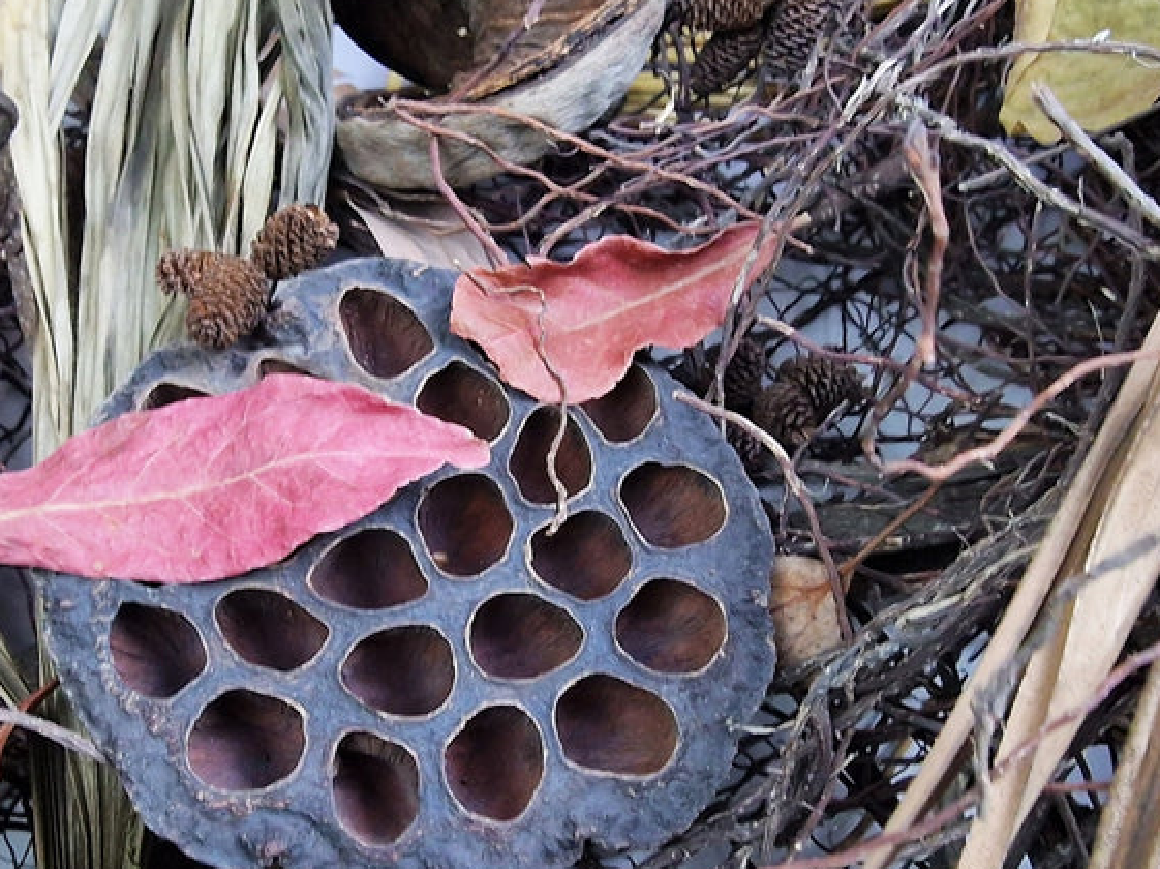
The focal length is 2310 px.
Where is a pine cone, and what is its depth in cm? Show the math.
Location: (216, 294)
Edge pixels: (164, 253), (257, 325)
Size in the image = √((257 - 164)² + (325 - 253)²) = 118 px
Physical size ≈ 1.5 cm
Distance from the camera = focal length × physical size / size in the image = 2310 × 1.5 / 118 = 29.4 cm
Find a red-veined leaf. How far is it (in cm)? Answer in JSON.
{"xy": [195, 485], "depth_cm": 28.7}
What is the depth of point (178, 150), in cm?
33.6
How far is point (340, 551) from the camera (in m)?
0.299
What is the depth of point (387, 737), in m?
0.287
